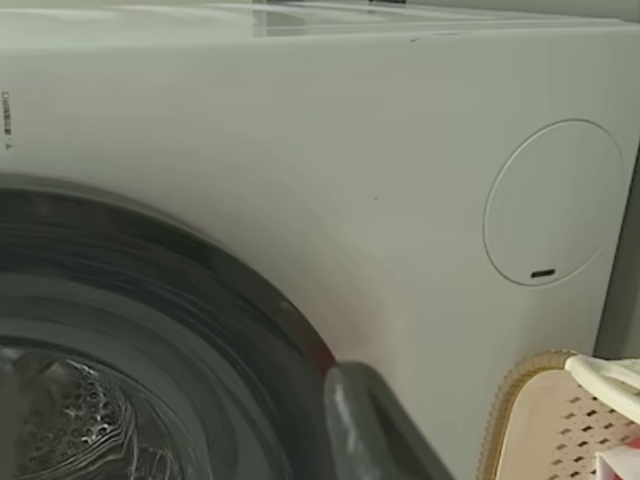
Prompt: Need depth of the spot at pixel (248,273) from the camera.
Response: 44.7 centimetres

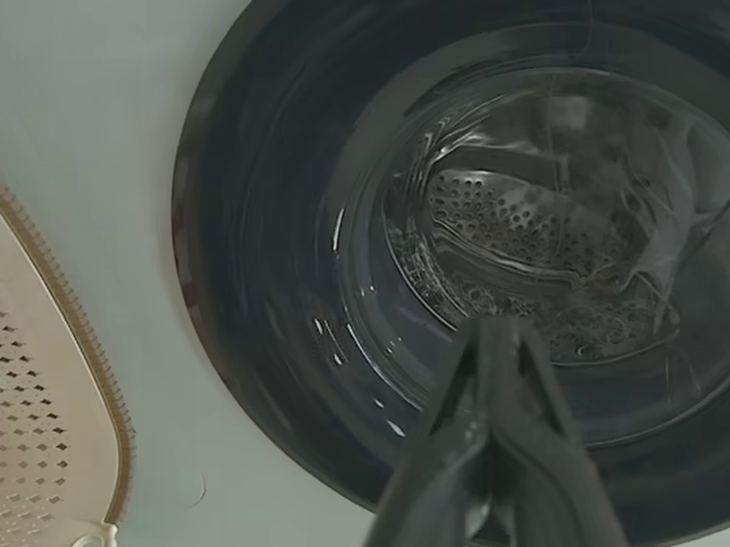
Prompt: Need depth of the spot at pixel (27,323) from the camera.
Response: 48.7 centimetres

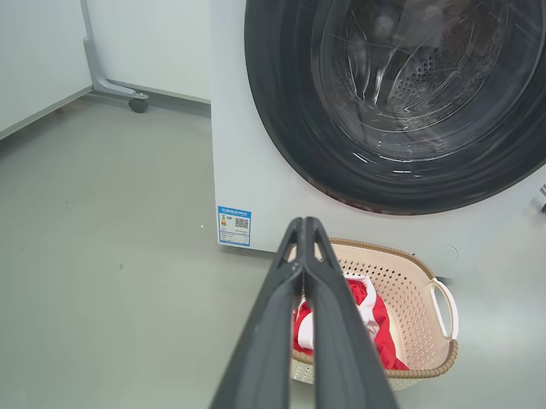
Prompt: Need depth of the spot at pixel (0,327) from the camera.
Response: 47.2 centimetres

